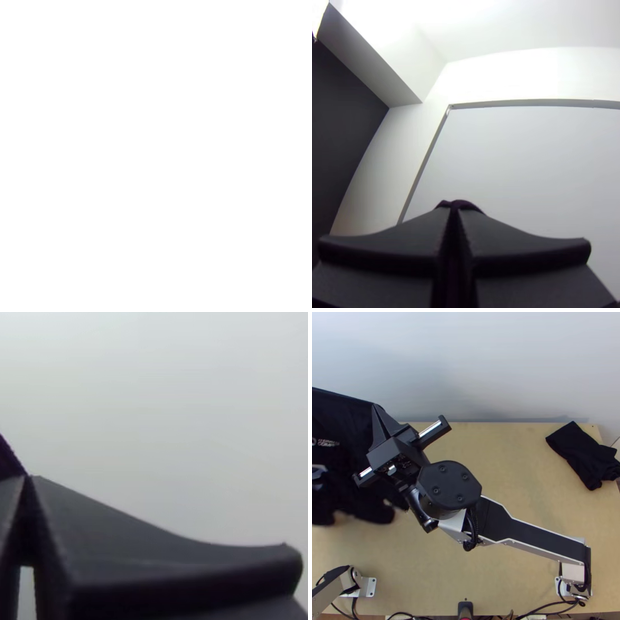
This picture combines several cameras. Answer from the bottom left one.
Input: Please estimate how far the spot at pixel (288, 337) lies from the spot at pixel (84, 361). In centimetres, please.
Output: 29.1
Input: distance from camera to the spot at pixel (80, 393) in centimetres?
Output: 49.5
Input: How far into the scene is the spot at pixel (138, 314), counting from the camera in centimetres?
Output: 49.4
